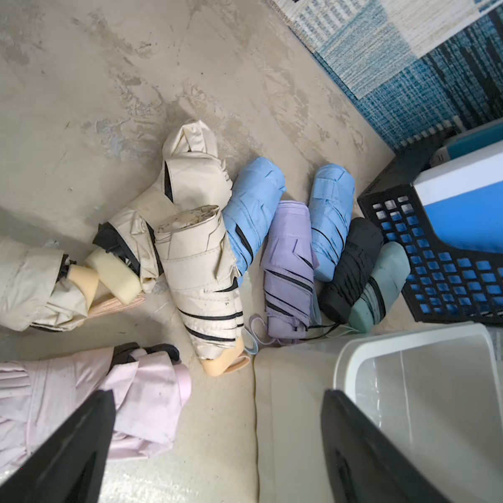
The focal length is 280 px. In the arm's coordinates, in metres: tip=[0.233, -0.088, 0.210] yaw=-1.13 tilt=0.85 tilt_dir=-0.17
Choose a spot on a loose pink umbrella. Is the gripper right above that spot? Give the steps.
Loose pink umbrella: pixel (6, 414)
Where the gripper would land: (104, 341)
Offset right in the image ≈ -0.066 m
Offset up in the image ≈ -0.034 m
Image right, in the arm's axes = (cos(yaw), sin(yaw)) = (cos(-1.13), sin(-1.13)) = (0.427, -0.904)
Image up, in the arm's axes = (-sin(yaw), cos(yaw)) = (0.904, 0.427)
Move = offset right · image right + offset up · image up = -0.066 · (0.427, -0.904) + (-0.034) · (0.904, 0.427) = (-0.059, 0.045) m
Target = tip + move = (0.233, -0.088) + (-0.059, 0.045) = (0.174, -0.043) m
Distance to move = √((-0.059)² + 0.045²) = 0.074 m
Lined up (within 0.02 m)? 0.074 ≥ 0.02, so no
